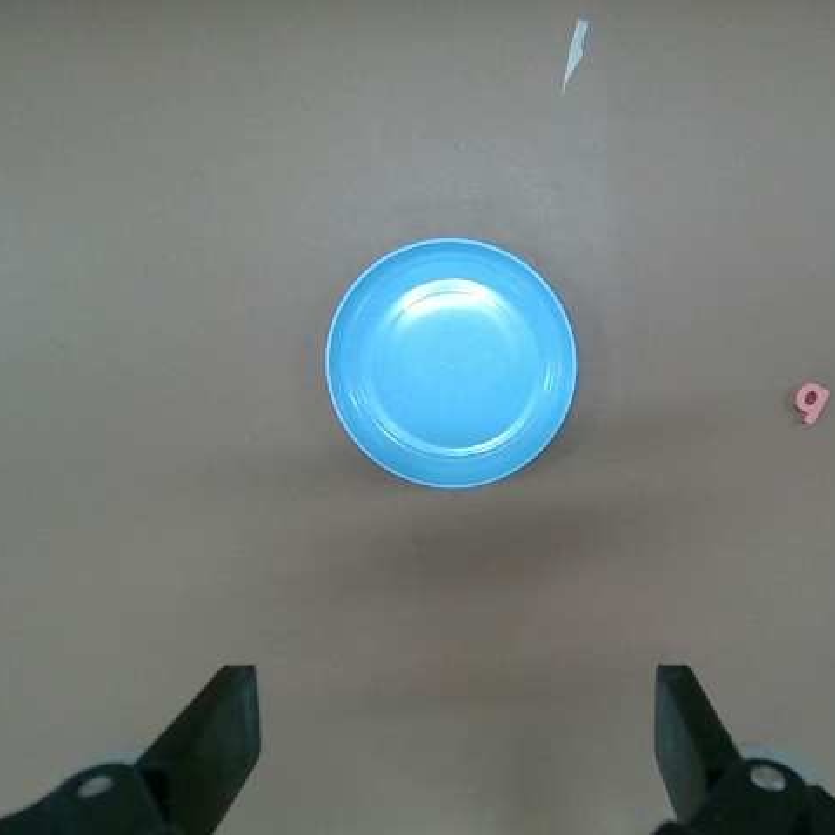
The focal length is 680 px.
* **the blue plate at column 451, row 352 position wrt fingertips:** 3.1 cm left, 8.7 cm up and 39.3 cm forward.
